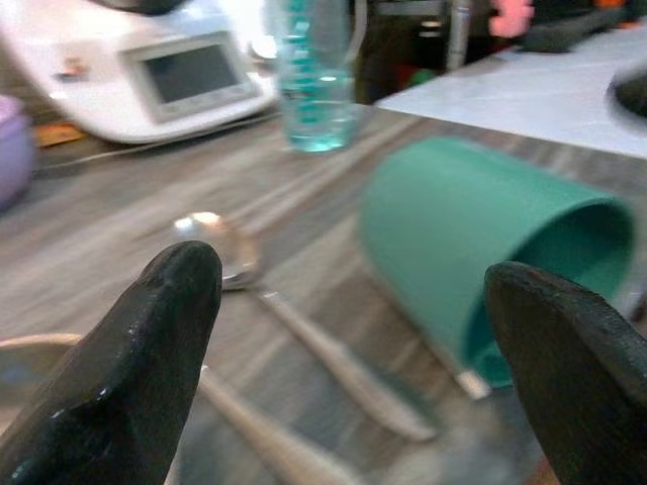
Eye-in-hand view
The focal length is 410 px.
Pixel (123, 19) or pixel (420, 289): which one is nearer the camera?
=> Going with pixel (420, 289).
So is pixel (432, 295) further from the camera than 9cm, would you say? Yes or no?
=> Yes
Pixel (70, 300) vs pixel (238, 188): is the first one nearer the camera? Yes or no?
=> Yes
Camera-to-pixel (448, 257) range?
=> Around 13.9cm.
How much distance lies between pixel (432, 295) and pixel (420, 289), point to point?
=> Roughly 0.8cm in a straight line.
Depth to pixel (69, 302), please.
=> Looks like 24.4cm.
